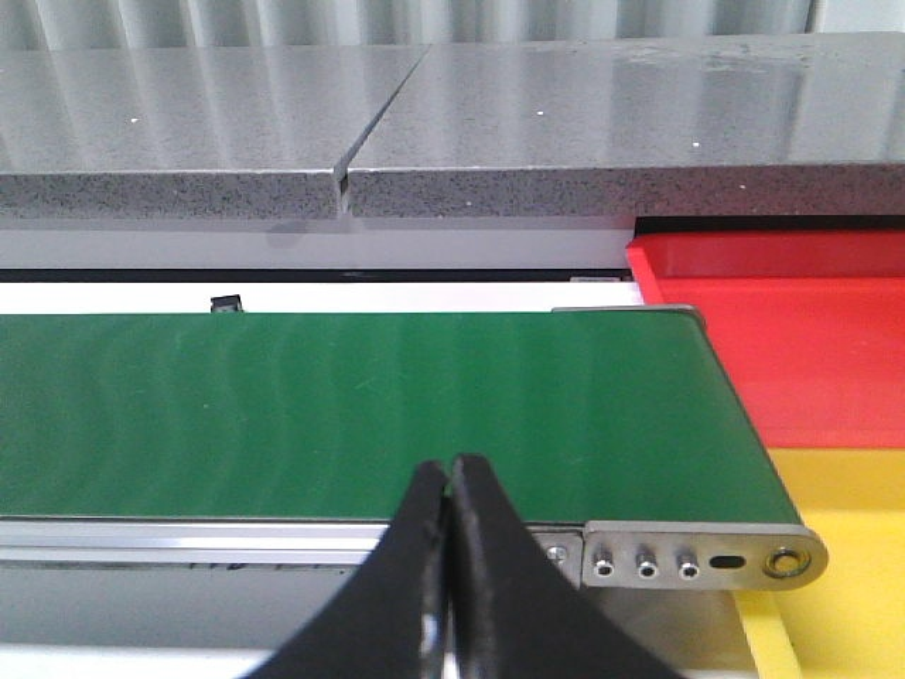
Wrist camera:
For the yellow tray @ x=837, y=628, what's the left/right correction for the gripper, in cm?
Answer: Measured left/right from the fingertips, the yellow tray @ x=837, y=628 sits 15.0 cm right.
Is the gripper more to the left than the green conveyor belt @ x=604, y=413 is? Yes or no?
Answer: Yes.
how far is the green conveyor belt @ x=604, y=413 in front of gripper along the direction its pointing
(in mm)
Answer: In the pointing direction, the distance still to close between the jaws and the green conveyor belt @ x=604, y=413 is 165 mm.
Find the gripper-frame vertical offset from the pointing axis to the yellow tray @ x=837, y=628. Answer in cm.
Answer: The up/down offset of the yellow tray @ x=837, y=628 from the tool axis, in the end effector's frame, is 13.9 cm down.
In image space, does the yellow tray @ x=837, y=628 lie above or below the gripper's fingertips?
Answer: In the image, the yellow tray @ x=837, y=628 is below the gripper's fingertips.
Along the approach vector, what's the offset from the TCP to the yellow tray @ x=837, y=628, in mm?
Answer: The along-axis distance from the fingertips to the yellow tray @ x=837, y=628 works out to 120 mm.
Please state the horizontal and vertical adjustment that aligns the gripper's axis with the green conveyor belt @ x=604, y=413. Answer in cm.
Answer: To line the gripper up with the green conveyor belt @ x=604, y=413 in its own frame, it should move 6.2 cm right and 6.8 cm down.
